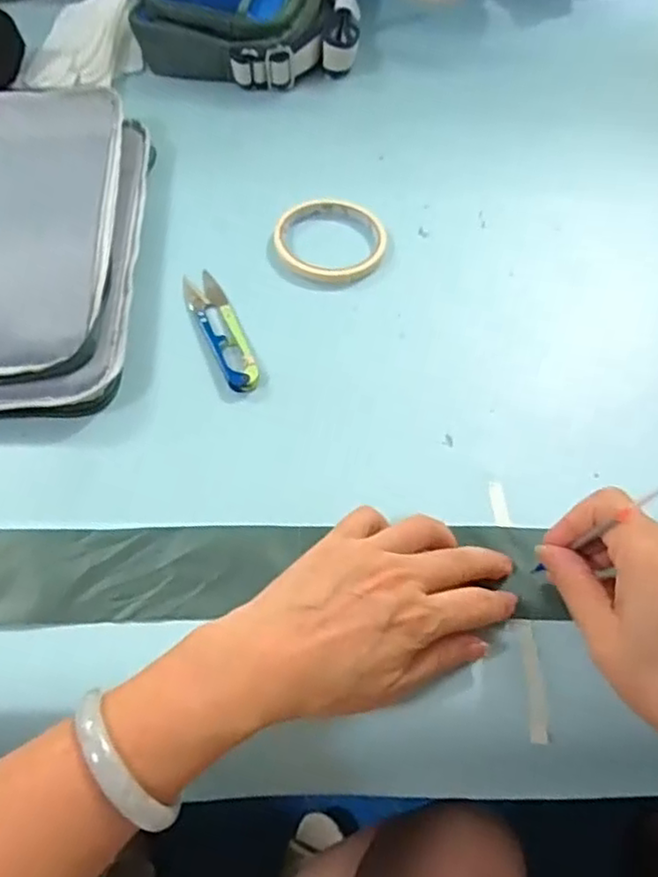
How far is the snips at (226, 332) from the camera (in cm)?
47.9
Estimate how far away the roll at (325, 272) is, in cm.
53.2
